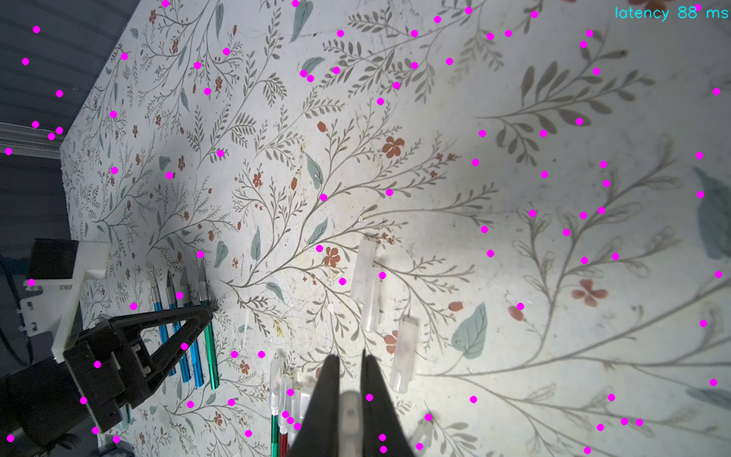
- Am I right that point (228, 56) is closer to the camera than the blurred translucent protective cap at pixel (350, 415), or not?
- no
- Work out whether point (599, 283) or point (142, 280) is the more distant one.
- point (142, 280)
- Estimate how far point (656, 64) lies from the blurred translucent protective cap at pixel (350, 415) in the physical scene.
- approximately 0.177 meters
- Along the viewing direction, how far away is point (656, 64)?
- approximately 0.109 meters
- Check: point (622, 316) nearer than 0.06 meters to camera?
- no
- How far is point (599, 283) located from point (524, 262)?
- approximately 0.031 meters
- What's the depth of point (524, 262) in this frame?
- approximately 0.137 meters
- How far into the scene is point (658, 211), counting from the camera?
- approximately 0.111 meters
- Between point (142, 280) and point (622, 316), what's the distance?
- approximately 0.522 meters
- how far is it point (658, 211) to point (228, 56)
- approximately 0.336 meters
